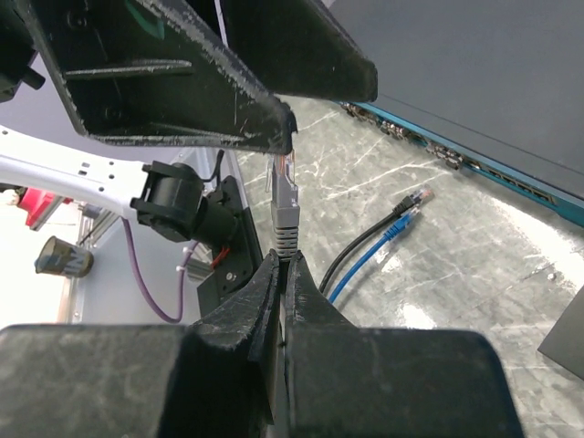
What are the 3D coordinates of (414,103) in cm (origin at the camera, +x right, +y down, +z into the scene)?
(11.7, -11.5, 36.3)

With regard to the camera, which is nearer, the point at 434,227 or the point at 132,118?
the point at 132,118

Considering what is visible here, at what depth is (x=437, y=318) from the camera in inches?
12.29

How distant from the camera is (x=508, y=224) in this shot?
11.97 inches

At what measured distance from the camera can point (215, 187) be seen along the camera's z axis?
613 millimetres

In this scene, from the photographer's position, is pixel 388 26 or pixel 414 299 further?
pixel 388 26

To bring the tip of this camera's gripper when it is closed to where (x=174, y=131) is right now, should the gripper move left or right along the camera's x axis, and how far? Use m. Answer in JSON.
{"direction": "left", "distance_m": 0.037}

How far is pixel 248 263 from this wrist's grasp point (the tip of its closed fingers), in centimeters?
33.9

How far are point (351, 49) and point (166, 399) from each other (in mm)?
126

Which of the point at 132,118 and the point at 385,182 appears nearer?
the point at 132,118

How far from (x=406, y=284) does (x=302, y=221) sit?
165 millimetres

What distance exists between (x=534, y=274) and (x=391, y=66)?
10.33 inches

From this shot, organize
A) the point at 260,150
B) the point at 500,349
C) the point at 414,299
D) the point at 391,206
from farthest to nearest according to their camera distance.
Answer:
the point at 391,206 > the point at 414,299 > the point at 500,349 > the point at 260,150

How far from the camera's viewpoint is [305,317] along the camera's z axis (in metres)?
0.08

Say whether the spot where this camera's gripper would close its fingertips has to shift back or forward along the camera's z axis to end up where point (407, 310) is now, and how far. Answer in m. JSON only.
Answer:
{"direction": "forward", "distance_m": 0.183}

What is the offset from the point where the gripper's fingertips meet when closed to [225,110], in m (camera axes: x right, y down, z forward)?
(-0.016, -0.050, -0.043)

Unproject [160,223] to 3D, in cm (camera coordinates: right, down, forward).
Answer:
(-16.6, 0.7, 43.0)

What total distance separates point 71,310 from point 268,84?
34.60 inches

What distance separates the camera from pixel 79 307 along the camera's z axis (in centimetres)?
80.9

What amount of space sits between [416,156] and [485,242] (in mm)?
123

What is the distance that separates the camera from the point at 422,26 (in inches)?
15.61

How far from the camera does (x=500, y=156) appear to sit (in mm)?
287

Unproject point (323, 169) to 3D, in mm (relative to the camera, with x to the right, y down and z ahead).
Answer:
(32, -63, 474)

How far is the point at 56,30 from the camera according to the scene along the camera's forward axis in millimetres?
112

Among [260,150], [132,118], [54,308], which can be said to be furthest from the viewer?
[54,308]

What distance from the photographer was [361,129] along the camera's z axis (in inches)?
17.97

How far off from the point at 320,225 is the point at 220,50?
1.143ft
